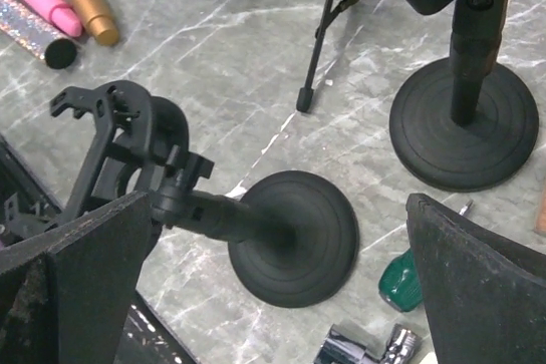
Prompt: Fill the blank with left or right so the sentence is correct for the camera view: 'The gripper is not to the ___ of the chrome tap.'
Response: right

Prompt: If the gripper slid straight sideways into the chrome tap, which side of the chrome tap, as the camera sees it, would not take the hit, right or left?
Response: right

